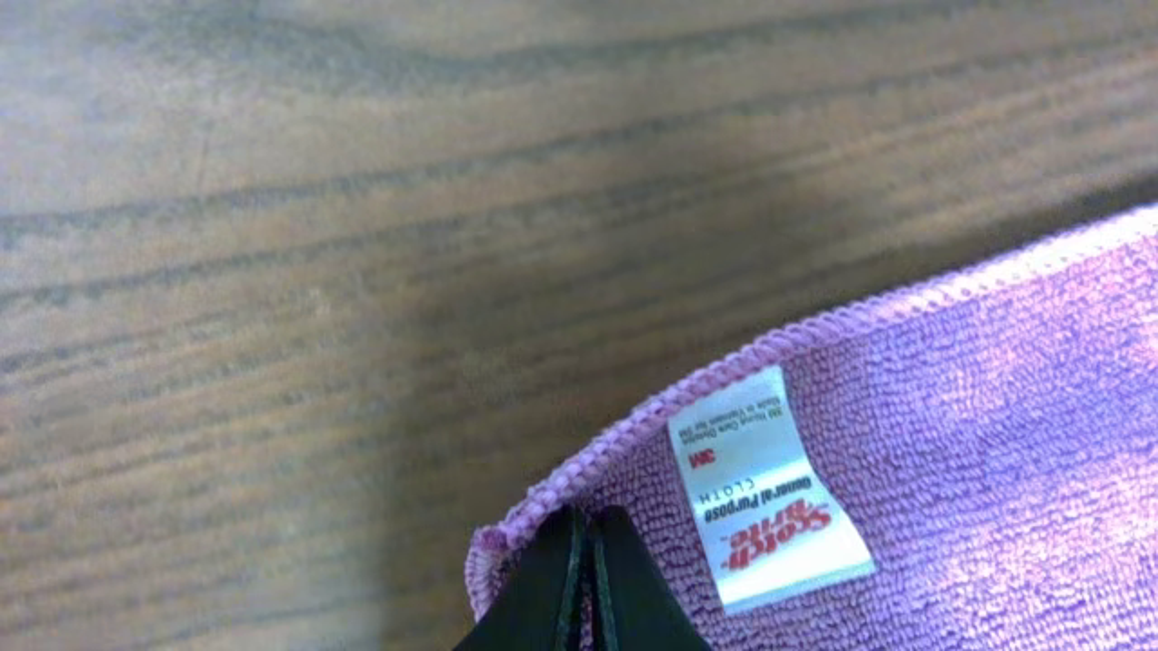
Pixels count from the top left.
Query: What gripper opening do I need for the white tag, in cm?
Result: 2.2 cm.
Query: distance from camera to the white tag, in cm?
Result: 9.8 cm.
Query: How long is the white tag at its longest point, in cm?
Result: 3.6 cm.
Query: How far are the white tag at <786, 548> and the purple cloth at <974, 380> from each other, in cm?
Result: 4.2 cm.
